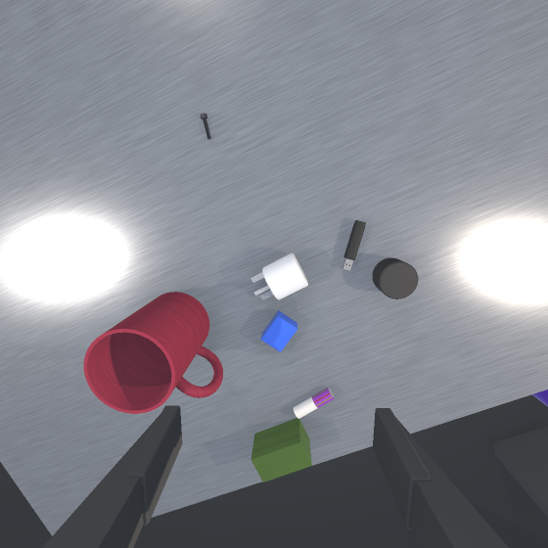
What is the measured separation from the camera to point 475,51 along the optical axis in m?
0.287

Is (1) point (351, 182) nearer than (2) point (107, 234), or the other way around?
(1) point (351, 182)

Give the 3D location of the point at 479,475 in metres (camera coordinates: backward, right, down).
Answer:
(-1.451, 0.979, 0.960)

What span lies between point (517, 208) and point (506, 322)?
12.5cm

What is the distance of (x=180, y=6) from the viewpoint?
0.291 meters

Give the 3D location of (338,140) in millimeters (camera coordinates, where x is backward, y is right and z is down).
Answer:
(-309, 65, -136)

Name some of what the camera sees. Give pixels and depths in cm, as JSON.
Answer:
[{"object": "battery", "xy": [313, 402], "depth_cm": 35.8}, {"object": "bolt", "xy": [204, 118], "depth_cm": 30.6}, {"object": "charger", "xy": [281, 278], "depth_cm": 30.3}, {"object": "plug", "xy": [353, 244], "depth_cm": 31.8}, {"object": "block", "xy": [279, 331], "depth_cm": 33.4}, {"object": "cylinder", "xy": [394, 278], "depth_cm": 30.7}]

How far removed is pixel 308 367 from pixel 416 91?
1.026ft

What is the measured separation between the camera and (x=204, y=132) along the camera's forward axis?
31.3cm

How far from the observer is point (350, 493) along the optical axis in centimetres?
150.7

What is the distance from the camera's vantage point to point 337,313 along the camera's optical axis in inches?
13.67

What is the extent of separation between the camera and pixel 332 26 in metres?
0.289

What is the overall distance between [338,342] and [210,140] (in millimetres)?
262

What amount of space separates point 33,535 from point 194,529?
0.897 meters

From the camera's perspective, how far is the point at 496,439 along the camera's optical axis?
1408 millimetres

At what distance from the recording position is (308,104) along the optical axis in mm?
303

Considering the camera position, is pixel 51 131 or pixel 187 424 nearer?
pixel 51 131
